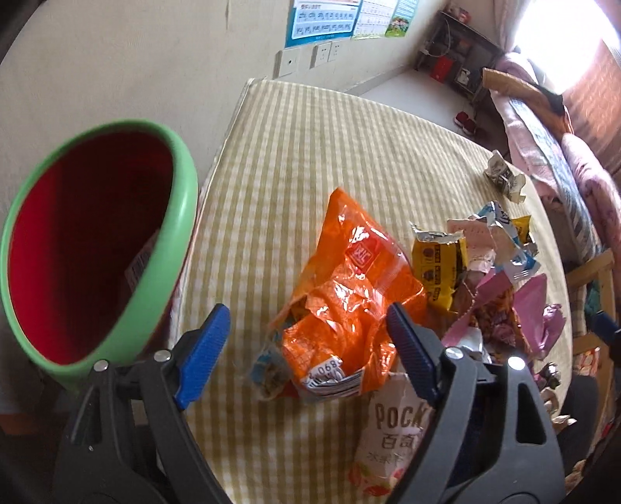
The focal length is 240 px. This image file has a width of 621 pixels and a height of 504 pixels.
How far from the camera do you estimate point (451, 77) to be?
5.290 ft

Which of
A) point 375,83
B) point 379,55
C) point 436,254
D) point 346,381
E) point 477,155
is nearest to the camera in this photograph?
point 346,381

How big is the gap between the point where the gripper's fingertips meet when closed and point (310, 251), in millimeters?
48

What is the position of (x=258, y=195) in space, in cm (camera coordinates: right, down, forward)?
(-4.0, -3.8, 18.3)

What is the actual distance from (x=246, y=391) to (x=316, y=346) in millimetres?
66

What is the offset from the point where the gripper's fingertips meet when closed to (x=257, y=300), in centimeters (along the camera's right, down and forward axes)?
(-3.2, 0.1, 1.7)

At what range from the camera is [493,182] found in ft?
0.875

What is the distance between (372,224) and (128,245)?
329 mm

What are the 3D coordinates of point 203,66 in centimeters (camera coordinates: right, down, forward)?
(-20.8, -34.7, 33.8)

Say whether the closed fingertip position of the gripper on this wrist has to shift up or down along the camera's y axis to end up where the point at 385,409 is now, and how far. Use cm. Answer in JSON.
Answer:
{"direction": "down", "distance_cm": 5.7}

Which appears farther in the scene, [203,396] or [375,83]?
[375,83]

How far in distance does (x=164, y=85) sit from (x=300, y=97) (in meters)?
0.274

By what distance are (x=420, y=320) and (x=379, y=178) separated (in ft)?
0.446

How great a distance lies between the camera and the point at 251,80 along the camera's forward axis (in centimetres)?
25.6

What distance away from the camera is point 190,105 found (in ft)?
1.272

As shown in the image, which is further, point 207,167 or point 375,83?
point 375,83

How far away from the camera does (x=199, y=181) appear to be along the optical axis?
0.585 metres

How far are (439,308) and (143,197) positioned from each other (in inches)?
13.25

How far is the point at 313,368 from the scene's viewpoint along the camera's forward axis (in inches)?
3.58

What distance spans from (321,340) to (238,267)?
8.1cm

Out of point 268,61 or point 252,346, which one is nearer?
point 252,346

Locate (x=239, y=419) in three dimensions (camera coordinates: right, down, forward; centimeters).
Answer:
(-4.2, 10.7, 11.1)

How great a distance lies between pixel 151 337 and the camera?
0.111 metres

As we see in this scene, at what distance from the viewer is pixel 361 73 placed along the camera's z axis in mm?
961

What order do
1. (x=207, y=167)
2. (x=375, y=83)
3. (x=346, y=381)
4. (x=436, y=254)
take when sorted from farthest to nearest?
1. (x=375, y=83)
2. (x=207, y=167)
3. (x=436, y=254)
4. (x=346, y=381)

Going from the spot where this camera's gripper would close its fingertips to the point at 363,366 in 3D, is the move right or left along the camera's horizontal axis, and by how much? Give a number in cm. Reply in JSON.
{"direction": "right", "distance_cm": 2.5}

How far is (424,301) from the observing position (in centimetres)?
13.8
